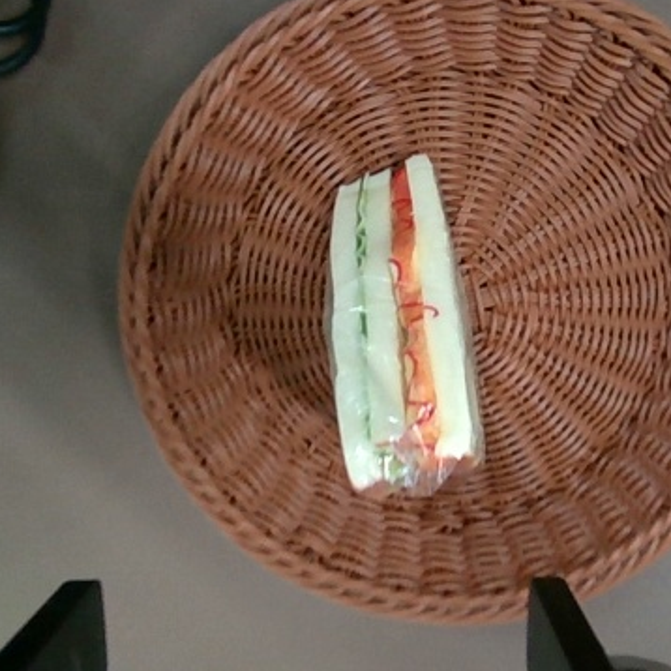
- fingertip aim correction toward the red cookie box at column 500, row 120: not found
- Up or down in image to aim the gripper at the round reddish-brown wicker basket at column 630, row 192: up
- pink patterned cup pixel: can't see any pink patterned cup
